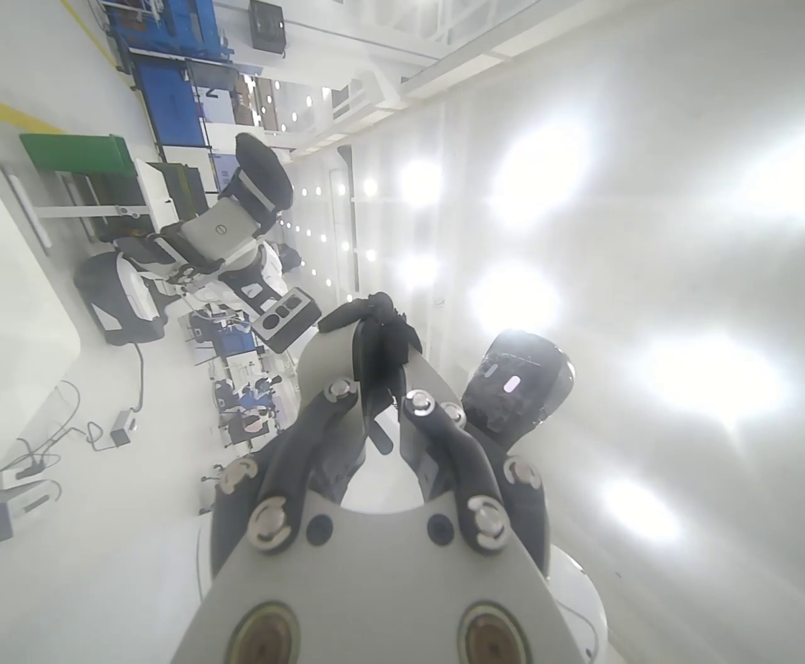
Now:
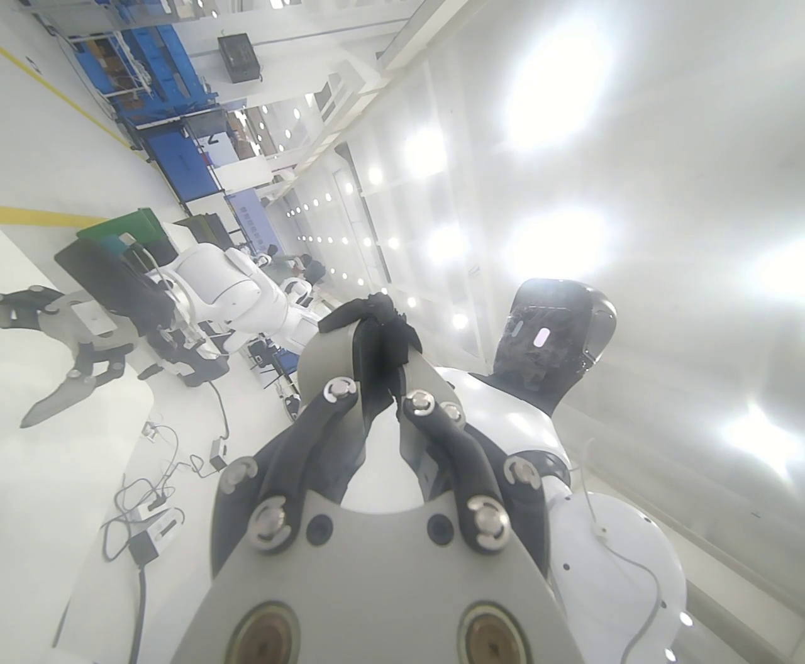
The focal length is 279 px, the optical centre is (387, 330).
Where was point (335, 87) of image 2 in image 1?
[354, 92]
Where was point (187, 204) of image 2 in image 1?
[164, 147]
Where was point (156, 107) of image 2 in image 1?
[160, 38]
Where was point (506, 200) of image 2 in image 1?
[482, 248]
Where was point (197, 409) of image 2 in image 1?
[112, 371]
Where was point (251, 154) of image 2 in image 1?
[250, 123]
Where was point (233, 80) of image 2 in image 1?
[253, 45]
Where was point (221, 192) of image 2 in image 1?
[207, 148]
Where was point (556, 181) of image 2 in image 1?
[528, 245]
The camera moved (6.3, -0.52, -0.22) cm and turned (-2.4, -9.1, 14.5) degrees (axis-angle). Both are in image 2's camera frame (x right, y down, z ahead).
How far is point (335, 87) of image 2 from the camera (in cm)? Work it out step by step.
In image 1: (354, 92)
Lens distortion: small
Corrected for the turn = (354, 92) rotated by (2.4, 9.1, -14.5) degrees = (337, 88)
Disparity in x = 337 − 335 = 2 px, too small to triangulate
Depth ≈ 826.1 cm
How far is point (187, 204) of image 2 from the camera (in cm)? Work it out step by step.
In image 1: (164, 147)
Lens distortion: small
Corrected for the turn = (164, 147) rotated by (2.4, 9.1, -14.5) degrees = (190, 204)
Disparity in x = 190 − 187 = 3 px, too small to triangulate
Depth ≈ 666.9 cm
